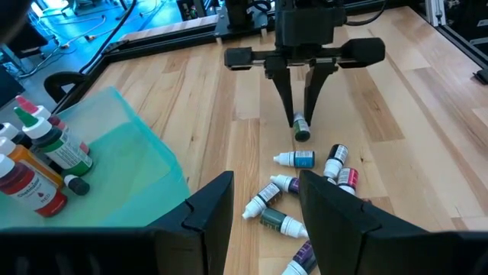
If every pixel's x is replaced by image width minus x, does the small red bottle at (29, 188) then sit to the left or right of the small dark food coloring bottle at (270, 194)?
Answer: Right.
If I put my fingers on the left side of the small red bottle at (29, 188), from the camera's view, are they between the small red bottle at (29, 188) and the small dark food coloring bottle at (270, 194)?
Answer: No.
